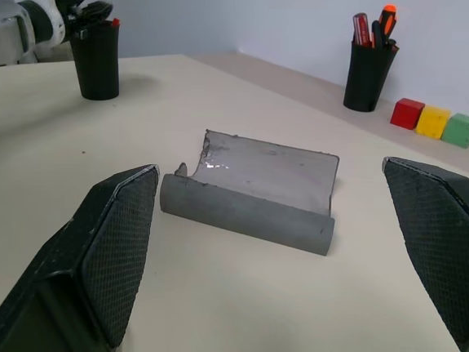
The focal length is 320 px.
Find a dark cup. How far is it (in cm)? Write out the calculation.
Location: (95, 45)
Endpoints: (94, 24), (94, 100)
Size in pixels = 100 - 24 = 76 px
True size: about 11.7 cm
Depth = focal length * true size / size in pixels = 320 * 11.7 / 76 = 49.3 cm
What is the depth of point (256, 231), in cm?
26.9
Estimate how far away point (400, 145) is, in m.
0.471
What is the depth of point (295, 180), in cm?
33.3
